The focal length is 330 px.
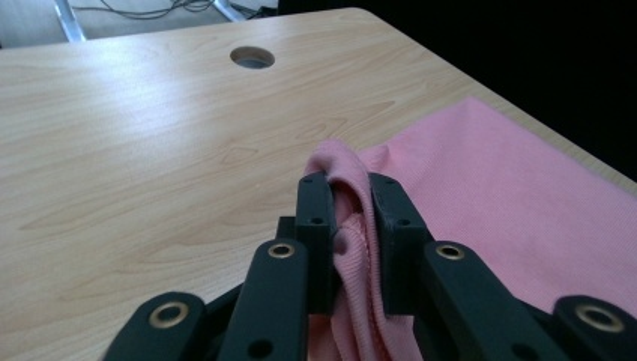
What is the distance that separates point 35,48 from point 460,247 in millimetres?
398

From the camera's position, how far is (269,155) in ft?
0.873

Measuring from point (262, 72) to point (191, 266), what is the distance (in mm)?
225

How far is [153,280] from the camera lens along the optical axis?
183 millimetres

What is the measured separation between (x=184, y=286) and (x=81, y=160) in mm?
126

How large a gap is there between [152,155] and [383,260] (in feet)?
0.719

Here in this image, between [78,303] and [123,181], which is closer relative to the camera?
[78,303]

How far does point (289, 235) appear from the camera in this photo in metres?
0.086

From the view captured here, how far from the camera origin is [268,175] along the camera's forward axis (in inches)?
9.92

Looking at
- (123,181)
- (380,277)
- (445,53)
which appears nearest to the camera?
(380,277)

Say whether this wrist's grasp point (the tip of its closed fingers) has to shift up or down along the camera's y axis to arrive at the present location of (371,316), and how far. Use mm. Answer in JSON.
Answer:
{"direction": "down", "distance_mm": 28}

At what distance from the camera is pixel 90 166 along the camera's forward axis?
22.7cm

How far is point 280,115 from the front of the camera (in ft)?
0.996

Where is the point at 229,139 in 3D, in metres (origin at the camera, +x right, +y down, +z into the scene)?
(-0.073, -0.034, 0.270)

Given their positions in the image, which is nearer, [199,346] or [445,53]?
[199,346]

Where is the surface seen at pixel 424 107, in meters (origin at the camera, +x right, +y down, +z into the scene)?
(0.119, -0.080, 0.358)

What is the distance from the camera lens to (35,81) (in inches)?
10.72

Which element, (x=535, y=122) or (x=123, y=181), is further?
(x=535, y=122)

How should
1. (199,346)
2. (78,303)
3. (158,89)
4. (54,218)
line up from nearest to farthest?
(199,346), (78,303), (54,218), (158,89)

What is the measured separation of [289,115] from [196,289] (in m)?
0.178

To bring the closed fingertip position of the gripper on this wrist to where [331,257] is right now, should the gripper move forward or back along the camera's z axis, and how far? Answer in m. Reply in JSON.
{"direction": "back", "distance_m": 0.033}

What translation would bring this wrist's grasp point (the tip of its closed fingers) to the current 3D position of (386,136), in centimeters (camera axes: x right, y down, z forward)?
(5.6, -4.9, 19.9)

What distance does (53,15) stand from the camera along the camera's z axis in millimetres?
1446

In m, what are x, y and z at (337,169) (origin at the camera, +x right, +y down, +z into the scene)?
(0.006, -0.003, 0.104)

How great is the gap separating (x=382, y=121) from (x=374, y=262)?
262mm

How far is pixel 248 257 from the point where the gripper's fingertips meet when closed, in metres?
0.113

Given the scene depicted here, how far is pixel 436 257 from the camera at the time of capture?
2.72 inches
